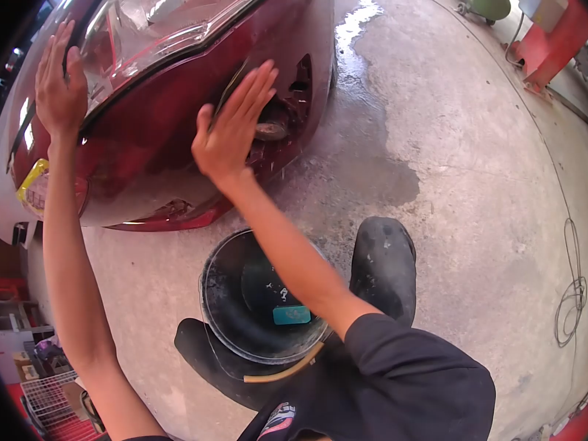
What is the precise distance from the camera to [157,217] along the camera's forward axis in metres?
0.67

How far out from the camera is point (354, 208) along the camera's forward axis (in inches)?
30.40

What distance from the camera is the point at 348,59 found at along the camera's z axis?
0.87 m

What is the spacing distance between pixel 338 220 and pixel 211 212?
42.0cm

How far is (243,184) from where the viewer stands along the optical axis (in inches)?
13.59

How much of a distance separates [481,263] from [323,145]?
780mm

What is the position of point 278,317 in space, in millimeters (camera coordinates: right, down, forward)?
(-50, 284, 623)

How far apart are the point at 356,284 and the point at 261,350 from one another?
0.900 feet

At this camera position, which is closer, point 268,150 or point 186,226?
point 268,150

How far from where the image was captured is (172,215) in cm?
64.0

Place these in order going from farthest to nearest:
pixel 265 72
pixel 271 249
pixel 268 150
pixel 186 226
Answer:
pixel 186 226
pixel 268 150
pixel 271 249
pixel 265 72

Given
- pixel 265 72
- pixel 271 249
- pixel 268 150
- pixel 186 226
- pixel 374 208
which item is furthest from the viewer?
pixel 374 208

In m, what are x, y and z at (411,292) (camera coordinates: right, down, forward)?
(0.249, 0.155, 0.420)

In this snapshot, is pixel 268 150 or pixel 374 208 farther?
pixel 374 208

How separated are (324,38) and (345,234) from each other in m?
0.59

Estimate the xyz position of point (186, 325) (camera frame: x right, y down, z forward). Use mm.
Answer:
(-273, 258, 477)

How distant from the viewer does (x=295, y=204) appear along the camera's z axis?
82.7 centimetres

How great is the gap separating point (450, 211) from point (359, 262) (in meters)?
0.51

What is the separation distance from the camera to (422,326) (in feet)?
2.17

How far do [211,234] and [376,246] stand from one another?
0.64m

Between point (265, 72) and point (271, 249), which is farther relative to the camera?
point (271, 249)

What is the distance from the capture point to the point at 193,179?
1.628 ft

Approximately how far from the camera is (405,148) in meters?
0.77
